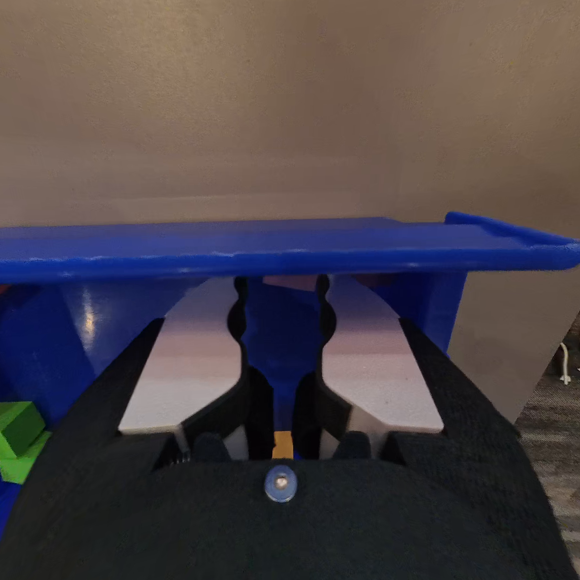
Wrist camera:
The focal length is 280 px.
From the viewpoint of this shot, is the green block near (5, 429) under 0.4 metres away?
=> yes
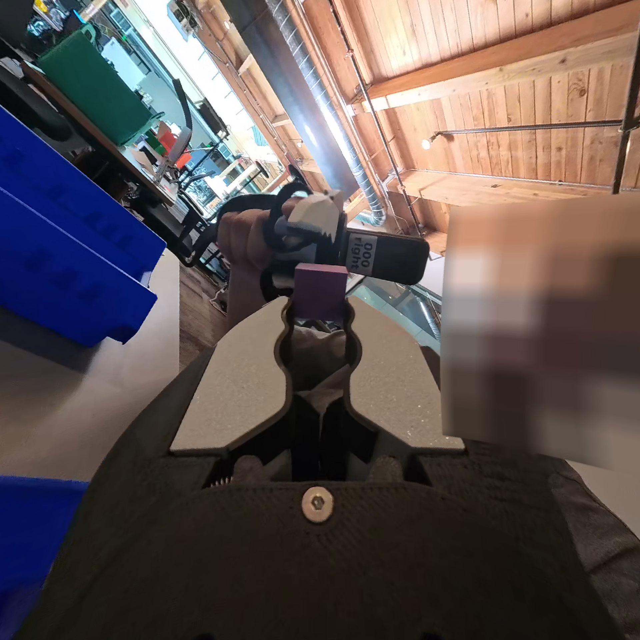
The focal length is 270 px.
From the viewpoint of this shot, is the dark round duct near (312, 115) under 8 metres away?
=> yes
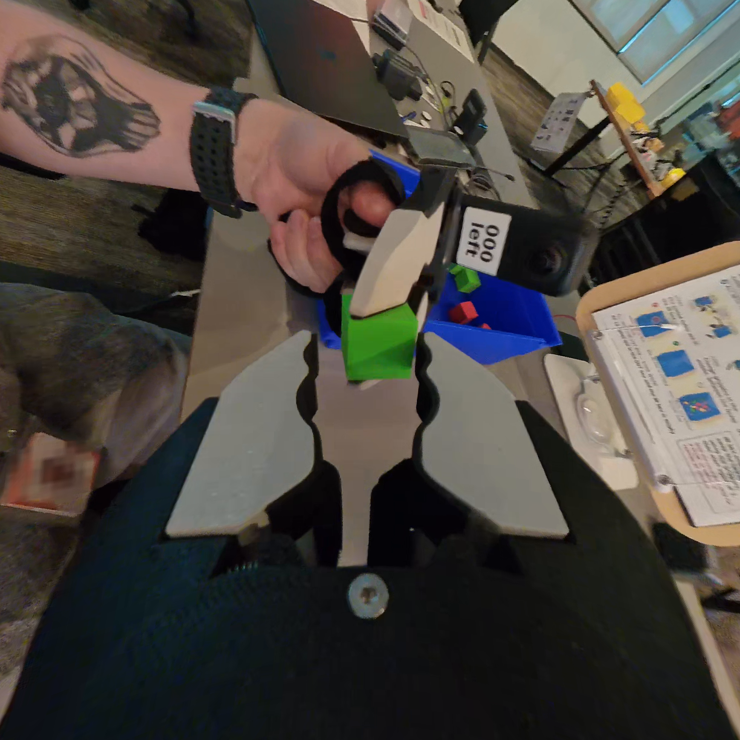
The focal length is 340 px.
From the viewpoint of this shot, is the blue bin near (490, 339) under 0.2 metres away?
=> no
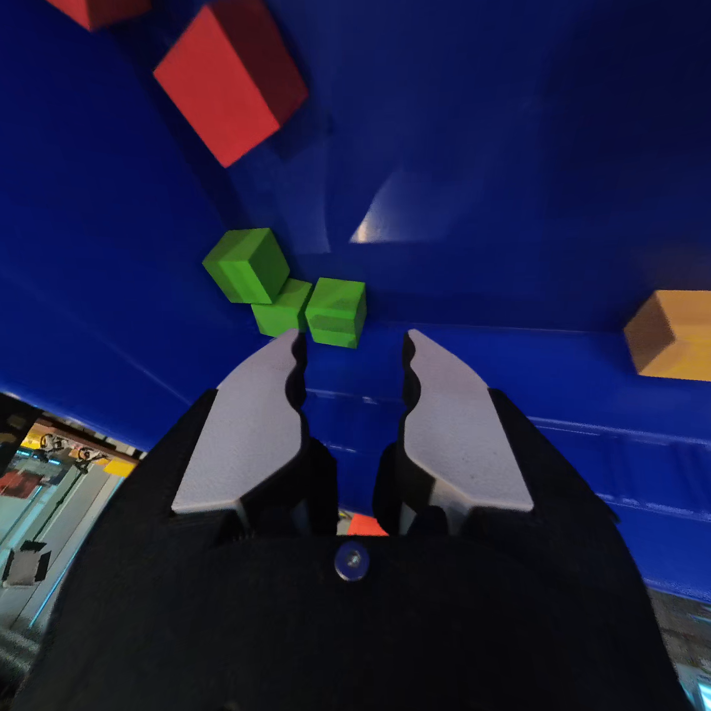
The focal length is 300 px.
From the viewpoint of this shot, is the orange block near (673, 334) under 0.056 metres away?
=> no
